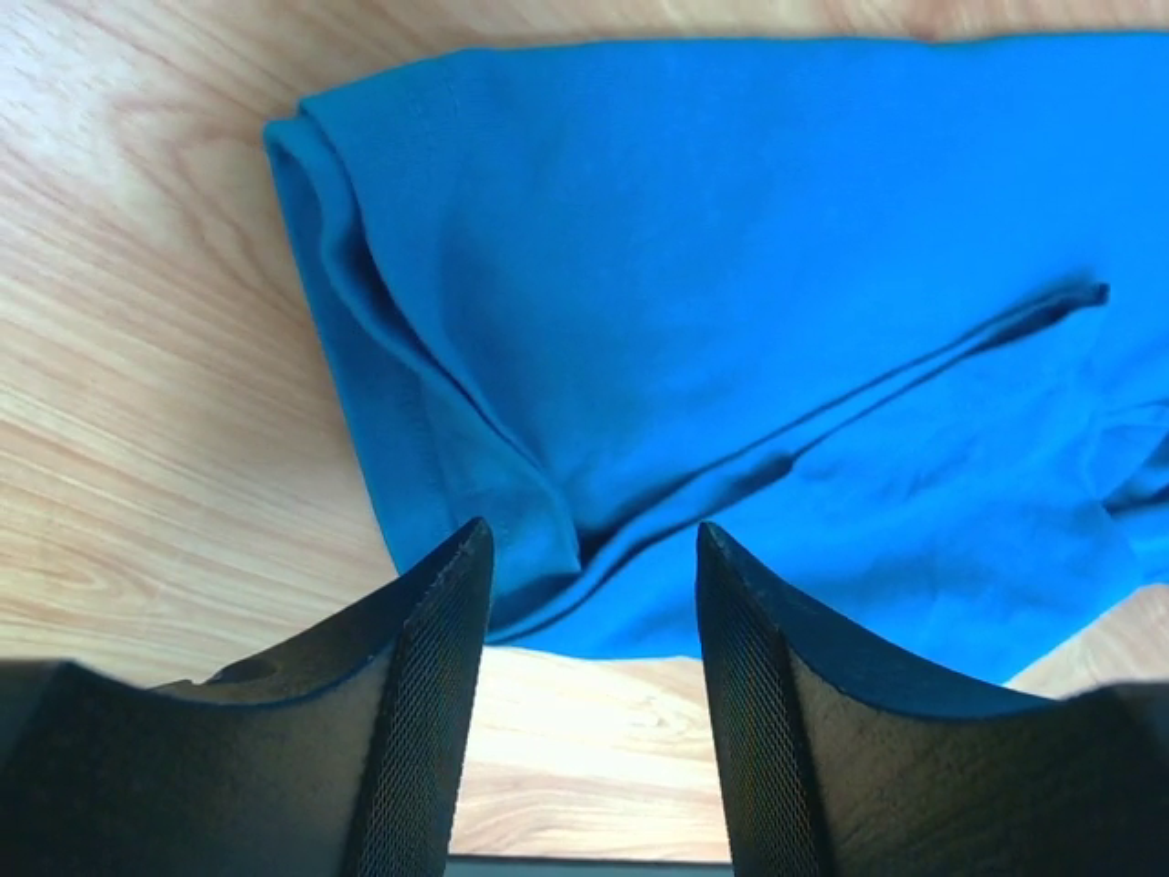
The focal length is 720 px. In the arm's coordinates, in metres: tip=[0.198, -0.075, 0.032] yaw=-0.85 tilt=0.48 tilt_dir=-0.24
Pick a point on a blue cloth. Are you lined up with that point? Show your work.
Blue cloth: at (640, 291)
Going straight down, the gripper lands at: (562, 494)
Offset right in the image ≈ 0.018 m
Offset up in the image ≈ 0.046 m
Image right, in the arm's axes = (cos(yaw), sin(yaw)) = (cos(-0.85), sin(-0.85)) = (0.660, -0.751)
Image up, in the arm's axes = (-sin(yaw), cos(yaw)) = (0.751, 0.660)
Move = offset right · image right + offset up · image up = 0.018 · (0.660, -0.751) + 0.046 · (0.751, 0.660) = (0.046, 0.017) m
New position = tip + move = (0.198, -0.075) + (0.046, 0.017) = (0.244, -0.058) m
Distance to move = √(0.046² + 0.017²) = 0.049 m
Lined up (within 0.02 m)? 0.049 ≥ 0.02, so no
